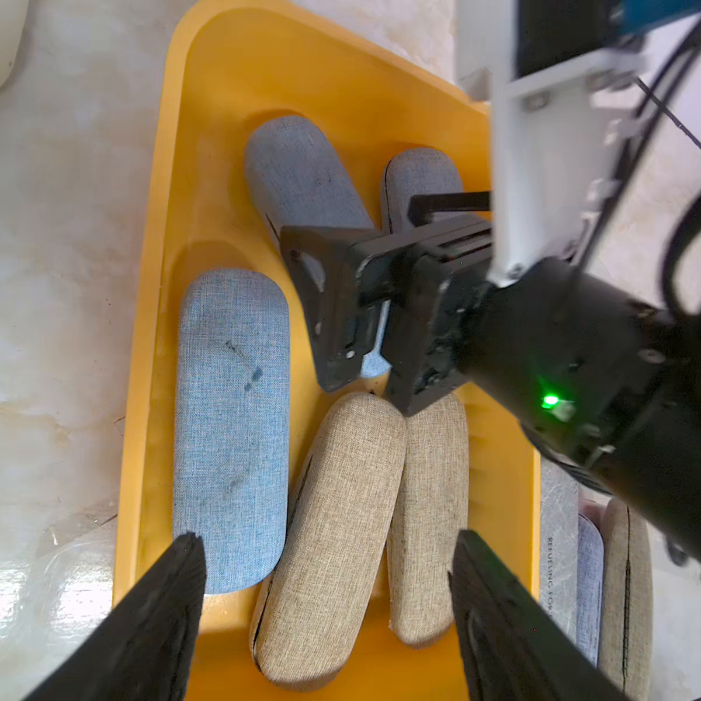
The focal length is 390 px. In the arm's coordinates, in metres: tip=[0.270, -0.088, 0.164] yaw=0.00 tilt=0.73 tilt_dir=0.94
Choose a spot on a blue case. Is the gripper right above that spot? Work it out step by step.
Blue case: pixel (231, 424)
Spot straight below the gripper: (214, 470)
Error right in the image ≈ 0.008 m
Error up in the image ≈ 0.021 m
Image right, in the arm's axes = (cos(yaw), sin(yaw)) = (cos(0.00), sin(0.00)) = (1.000, 0.000)
Image up, in the arm's axes = (-sin(yaw), cos(yaw)) = (0.000, 1.000)
Move = error right * image right + error up * image up = 0.008 * (1.000, 0.000) + 0.021 * (0.000, 1.000) = (0.008, 0.021) m
New position = tip + move = (0.270, -0.088) + (0.008, 0.021) = (0.278, -0.067) m
Distance to move = sqrt(0.008^2 + 0.021^2) = 0.022 m
Lined up (within 0.02 m)? 0.022 >= 0.02, so no
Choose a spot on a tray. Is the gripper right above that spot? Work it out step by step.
Tray: pixel (146, 363)
Spot straight below the gripper: (214, 470)
Error right in the image ≈ -0.035 m
Error up in the image ≈ 0.048 m
Image right, in the arm's axes = (cos(yaw), sin(yaw)) = (cos(0.00), sin(0.00)) = (1.000, 0.000)
Image up, in the arm's axes = (-sin(yaw), cos(yaw)) = (0.000, 1.000)
Move = error right * image right + error up * image up = -0.035 * (1.000, 0.000) + 0.048 * (0.000, 1.000) = (-0.035, 0.048) m
New position = tip + move = (0.270, -0.088) + (-0.035, 0.048) = (0.235, -0.040) m
Distance to move = sqrt((-0.035)^2 + 0.048^2) = 0.059 m
Lined up (within 0.02 m)? 0.059 >= 0.02, so no
